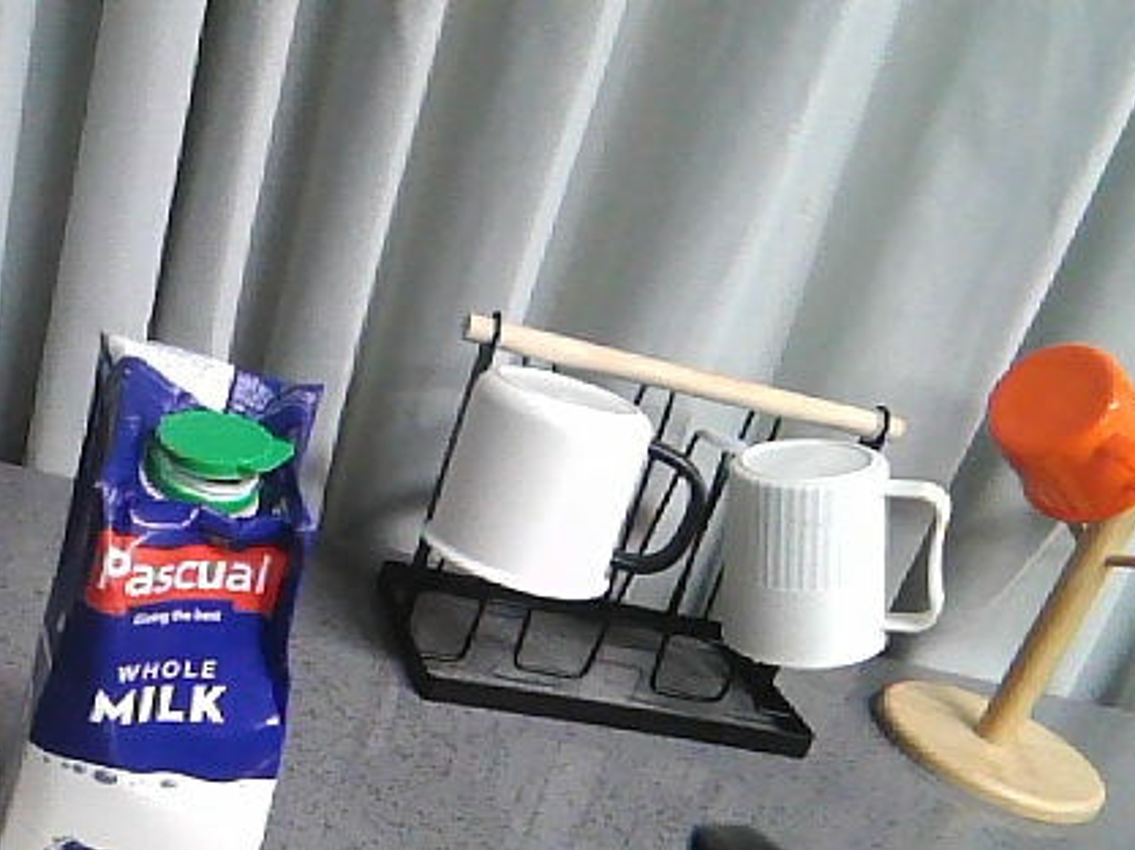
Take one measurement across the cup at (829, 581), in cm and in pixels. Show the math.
Actual size ≈ 11.4 cm
Opposite edges: (824, 666), (839, 443)
Apparent size = √((839 - 824)² + (666 - 443)²) = 224 px
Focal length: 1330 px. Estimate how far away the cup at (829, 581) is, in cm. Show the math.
Distance = focal length · actual size / apparent size = 1330 · 11.4 / 224 = 67.7 cm
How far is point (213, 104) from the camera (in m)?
0.71
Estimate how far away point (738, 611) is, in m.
0.69
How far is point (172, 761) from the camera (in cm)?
35.3
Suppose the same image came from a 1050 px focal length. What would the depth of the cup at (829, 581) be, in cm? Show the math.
Distance = focal length · actual size / apparent size = 1050 · 11.4 / 224 = 53.4 cm
